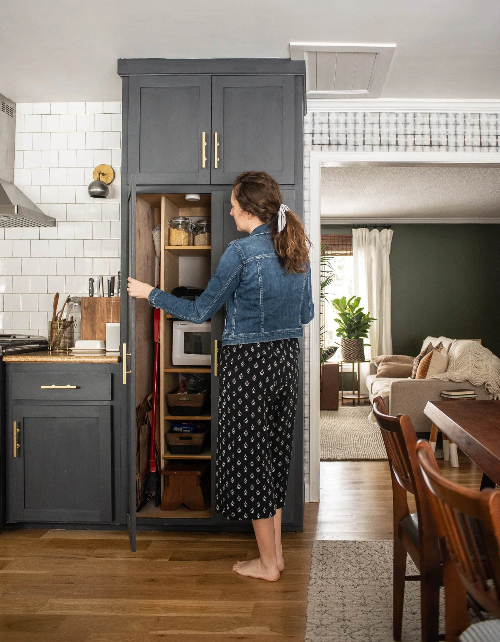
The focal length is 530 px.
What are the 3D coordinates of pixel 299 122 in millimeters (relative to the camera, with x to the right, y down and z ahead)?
(247, -999, 2656)

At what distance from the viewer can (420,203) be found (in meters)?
6.79

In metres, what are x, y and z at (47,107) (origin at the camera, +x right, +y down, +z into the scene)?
(-1.25, -1.33, 3.28)

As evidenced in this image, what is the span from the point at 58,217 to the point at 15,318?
686 mm

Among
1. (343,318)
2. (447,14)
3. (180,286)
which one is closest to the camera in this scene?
(447,14)

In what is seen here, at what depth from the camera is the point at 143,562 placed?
2.38 metres

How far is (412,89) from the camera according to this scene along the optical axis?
3127 millimetres

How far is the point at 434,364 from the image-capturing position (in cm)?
489

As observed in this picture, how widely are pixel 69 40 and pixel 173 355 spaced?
1642 millimetres

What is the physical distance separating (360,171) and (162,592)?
14.6 feet

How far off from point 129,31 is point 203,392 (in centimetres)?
183

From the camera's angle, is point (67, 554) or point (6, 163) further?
point (6, 163)

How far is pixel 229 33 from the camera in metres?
2.47

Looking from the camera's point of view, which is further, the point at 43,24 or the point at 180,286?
the point at 180,286

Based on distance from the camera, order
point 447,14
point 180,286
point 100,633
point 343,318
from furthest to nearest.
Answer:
point 343,318 → point 180,286 → point 447,14 → point 100,633

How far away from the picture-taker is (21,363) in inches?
106

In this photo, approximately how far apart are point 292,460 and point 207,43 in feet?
6.81

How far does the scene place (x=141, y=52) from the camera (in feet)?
8.66

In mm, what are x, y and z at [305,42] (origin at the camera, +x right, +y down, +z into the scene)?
(266, -1343, 2551)

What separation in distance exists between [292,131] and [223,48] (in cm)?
52

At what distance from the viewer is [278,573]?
7.27 ft

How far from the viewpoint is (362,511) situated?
3059 millimetres

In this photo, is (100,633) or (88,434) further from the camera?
(88,434)
